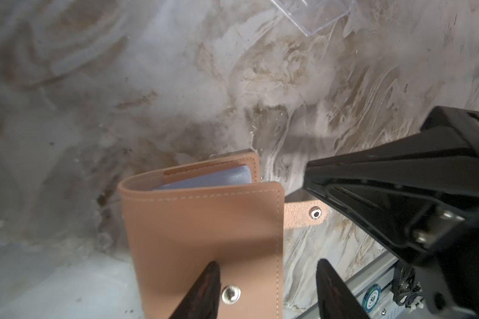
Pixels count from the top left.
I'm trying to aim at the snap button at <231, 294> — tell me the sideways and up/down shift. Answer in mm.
left: 17 mm / down: 14 mm

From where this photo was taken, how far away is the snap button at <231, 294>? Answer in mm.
around 101 mm

